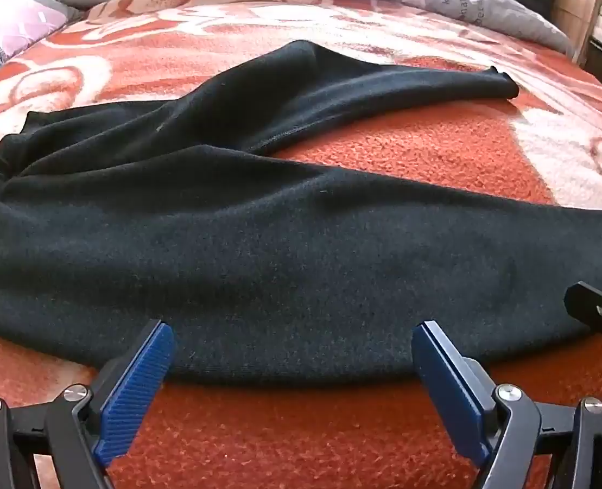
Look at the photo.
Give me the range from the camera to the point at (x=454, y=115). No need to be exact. 32 cm.
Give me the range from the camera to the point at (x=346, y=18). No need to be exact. 61 cm.
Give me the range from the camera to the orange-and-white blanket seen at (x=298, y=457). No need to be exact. 12 cm.
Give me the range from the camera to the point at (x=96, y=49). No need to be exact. 48 cm.
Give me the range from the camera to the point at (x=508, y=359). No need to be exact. 15 cm.
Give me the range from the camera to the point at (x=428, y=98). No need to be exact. 32 cm.
